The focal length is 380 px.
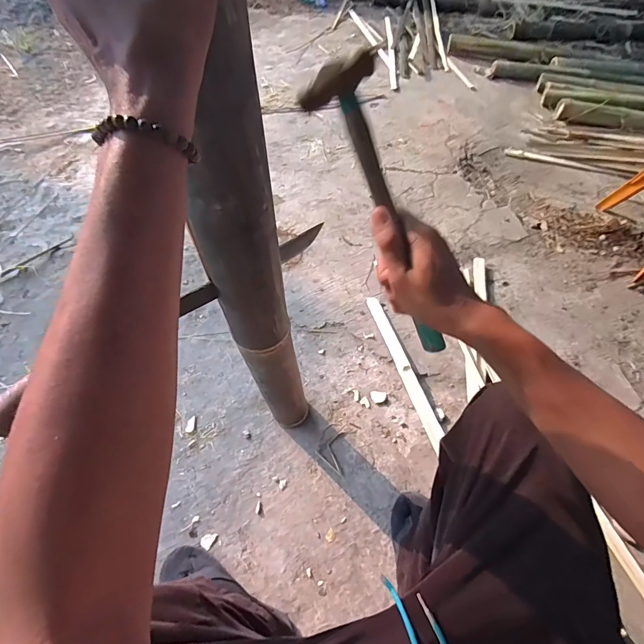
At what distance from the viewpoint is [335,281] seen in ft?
3.890

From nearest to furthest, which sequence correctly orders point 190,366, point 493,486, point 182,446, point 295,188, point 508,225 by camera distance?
point 493,486, point 182,446, point 190,366, point 508,225, point 295,188

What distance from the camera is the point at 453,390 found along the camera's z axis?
3.305 feet

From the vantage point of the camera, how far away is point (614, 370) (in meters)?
1.035

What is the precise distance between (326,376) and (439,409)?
0.983 ft

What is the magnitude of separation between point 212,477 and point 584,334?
108.3cm

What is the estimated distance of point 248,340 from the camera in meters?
0.525

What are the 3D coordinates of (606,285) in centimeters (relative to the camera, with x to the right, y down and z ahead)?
(90.0, -11.4, 120.3)

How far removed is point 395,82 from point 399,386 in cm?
171.4

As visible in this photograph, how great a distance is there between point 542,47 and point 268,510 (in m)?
2.735

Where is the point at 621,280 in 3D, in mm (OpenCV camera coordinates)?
(953, -133, 1210)

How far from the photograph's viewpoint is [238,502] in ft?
2.741

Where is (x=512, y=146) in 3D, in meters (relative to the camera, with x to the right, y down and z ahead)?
(0.841, -0.775, 1.673)

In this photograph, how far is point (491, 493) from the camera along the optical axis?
1.487ft

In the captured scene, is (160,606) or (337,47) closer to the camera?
(160,606)

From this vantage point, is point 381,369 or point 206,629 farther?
point 381,369

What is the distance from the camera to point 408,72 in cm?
202.9

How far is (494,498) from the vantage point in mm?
450

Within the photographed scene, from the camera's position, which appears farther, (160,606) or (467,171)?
(467,171)

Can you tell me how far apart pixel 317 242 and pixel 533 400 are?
1.072 metres

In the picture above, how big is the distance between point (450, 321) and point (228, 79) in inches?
9.72

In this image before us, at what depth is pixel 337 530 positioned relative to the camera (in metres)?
0.806

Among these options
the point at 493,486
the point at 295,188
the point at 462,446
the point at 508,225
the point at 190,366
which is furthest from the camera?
the point at 295,188
